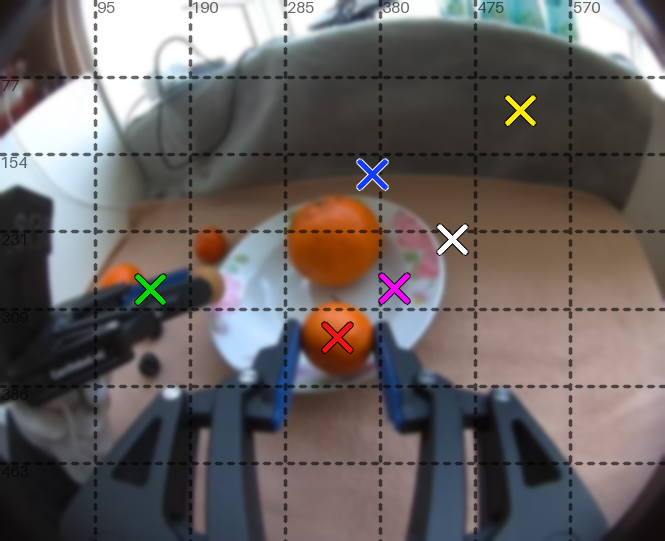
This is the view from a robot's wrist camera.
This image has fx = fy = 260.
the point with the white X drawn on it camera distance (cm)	20.5
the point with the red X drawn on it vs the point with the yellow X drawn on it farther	point with the yellow X drawn on it
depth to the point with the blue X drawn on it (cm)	28.2
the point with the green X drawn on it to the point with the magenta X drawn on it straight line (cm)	17.3
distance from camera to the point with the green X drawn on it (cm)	14.4
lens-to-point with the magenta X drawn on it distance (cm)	17.7
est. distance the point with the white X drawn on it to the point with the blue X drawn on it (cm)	12.6
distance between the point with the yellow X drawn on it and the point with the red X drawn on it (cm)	25.5
